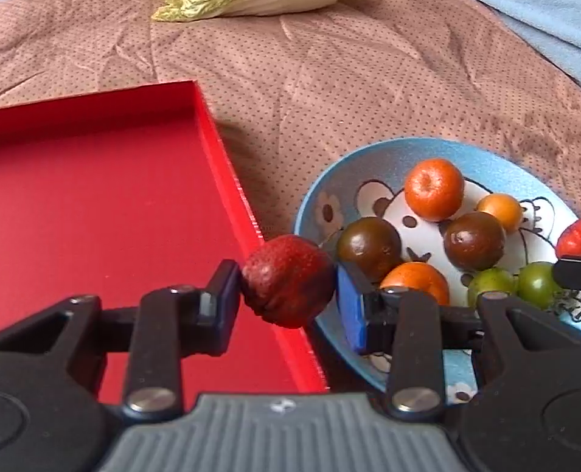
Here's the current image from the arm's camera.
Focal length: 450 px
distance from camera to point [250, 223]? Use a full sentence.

Relative to the camera, point [250, 223] sits at a depth of 0.235 meters.

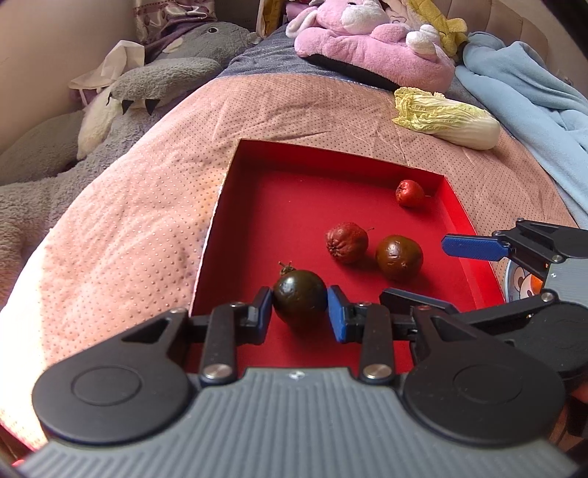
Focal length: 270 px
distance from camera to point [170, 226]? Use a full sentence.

Relative to the camera, point [170, 226] sits at a depth of 0.209 meters.

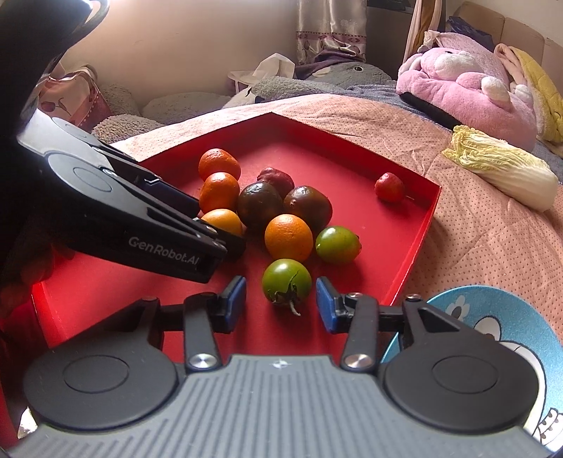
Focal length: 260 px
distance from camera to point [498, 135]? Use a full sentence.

Relative to the camera, point [498, 135] sits at a depth of 0.340 meters.

